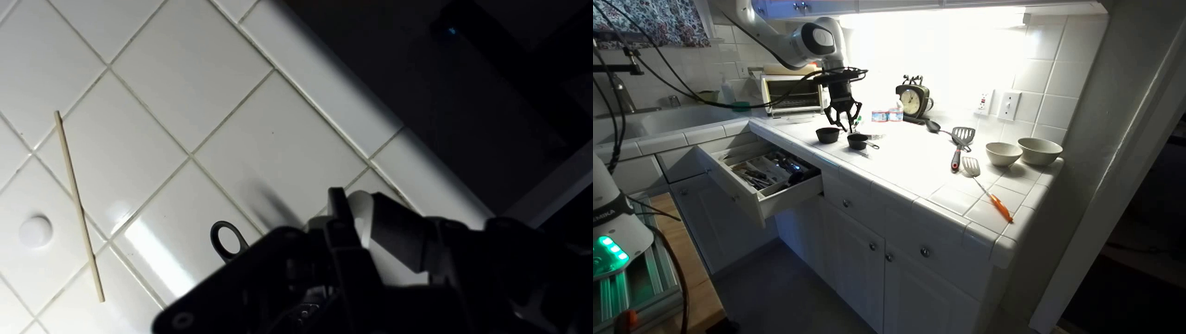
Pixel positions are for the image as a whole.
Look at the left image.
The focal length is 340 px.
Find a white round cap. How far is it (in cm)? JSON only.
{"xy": [36, 231], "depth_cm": 32.2}
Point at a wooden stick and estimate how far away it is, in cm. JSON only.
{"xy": [77, 199], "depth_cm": 31.5}
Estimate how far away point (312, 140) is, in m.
0.277
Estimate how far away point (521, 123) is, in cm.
104.8
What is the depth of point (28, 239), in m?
0.324
